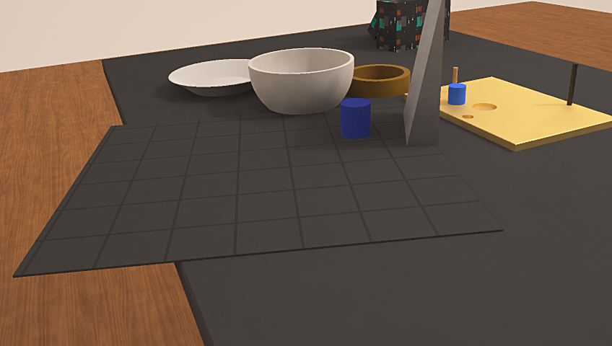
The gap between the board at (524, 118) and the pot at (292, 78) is 7.4 cm.
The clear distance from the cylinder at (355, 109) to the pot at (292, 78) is 5.5 cm.
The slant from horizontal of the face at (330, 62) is 83 deg.
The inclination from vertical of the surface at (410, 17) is 0 deg.
